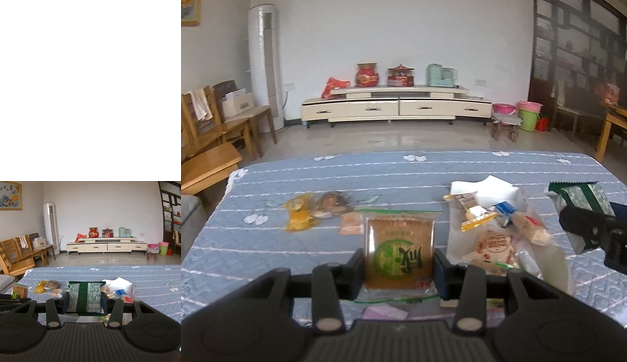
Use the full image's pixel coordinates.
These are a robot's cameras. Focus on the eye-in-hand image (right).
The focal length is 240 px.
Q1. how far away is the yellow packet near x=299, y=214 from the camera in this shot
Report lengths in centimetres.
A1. 38.0 centimeters.

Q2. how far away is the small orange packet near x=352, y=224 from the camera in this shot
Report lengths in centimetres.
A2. 38.5 centimeters.

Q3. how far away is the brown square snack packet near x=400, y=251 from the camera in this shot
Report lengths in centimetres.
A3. 12.0 centimeters.

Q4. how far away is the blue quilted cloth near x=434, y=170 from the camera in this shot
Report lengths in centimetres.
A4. 59.4 centimeters.

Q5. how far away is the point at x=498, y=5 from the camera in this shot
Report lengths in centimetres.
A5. 213.7 centimeters.

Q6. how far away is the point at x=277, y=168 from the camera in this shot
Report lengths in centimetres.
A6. 59.6 centimeters.

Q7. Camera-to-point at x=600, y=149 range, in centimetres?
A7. 165.5 centimeters.

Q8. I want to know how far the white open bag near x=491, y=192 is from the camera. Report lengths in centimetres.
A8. 48.2 centimeters.

